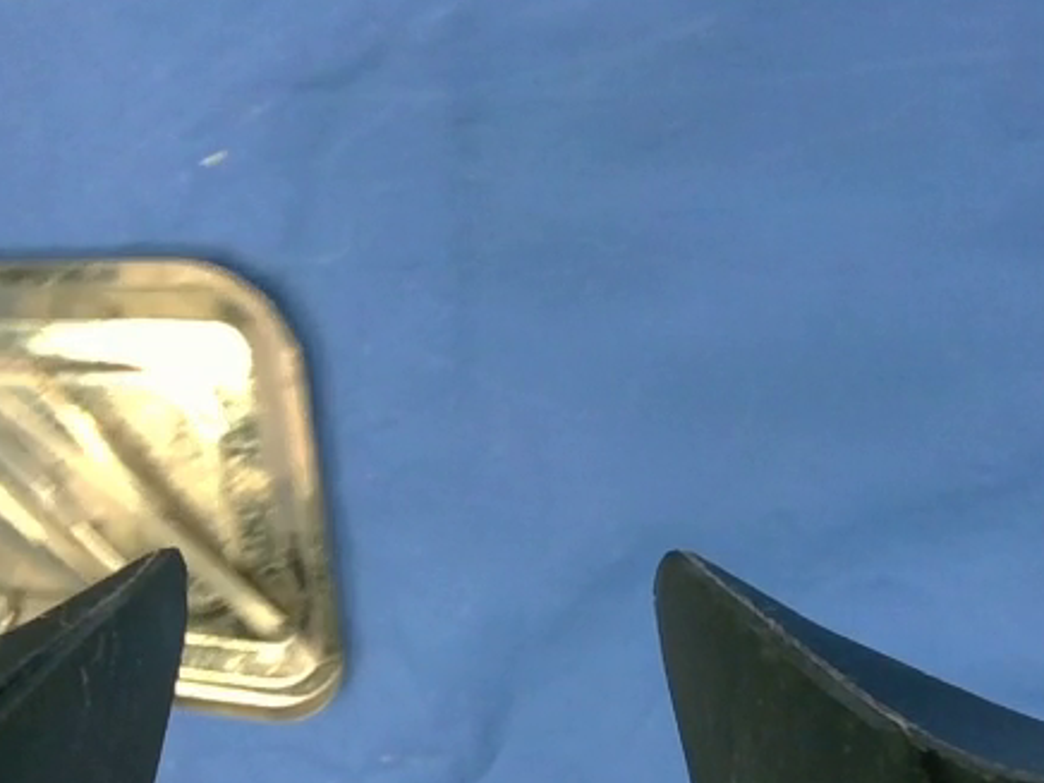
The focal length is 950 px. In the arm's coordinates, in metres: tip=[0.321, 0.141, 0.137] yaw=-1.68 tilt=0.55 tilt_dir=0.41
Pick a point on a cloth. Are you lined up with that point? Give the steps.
Cloth: at (721, 214)
Going straight down, the gripper lands at: (552, 358)
Gap right in the picture ~ 0.040 m
Gap up in the picture ~ 0.041 m
Picture right, in the arm's axes = (cos(yaw), sin(yaw)) = (cos(-1.68), sin(-1.68)) = (-0.109, -0.994)
Picture up, in the arm's axes = (-sin(yaw), cos(yaw)) = (0.994, -0.109)
Move = gap right * picture right + gap up * picture up = 0.040 * (-0.109, -0.994) + 0.041 * (0.994, -0.109) = (0.036, -0.044) m
Target = tip + move = (0.321, 0.141) + (0.036, -0.044) = (0.357, 0.097) m
Length of the move = sqrt(0.036**2 + (-0.044)**2) = 0.057 m
Lined up (within 0.02 m)? 0.057 >= 0.02, so no
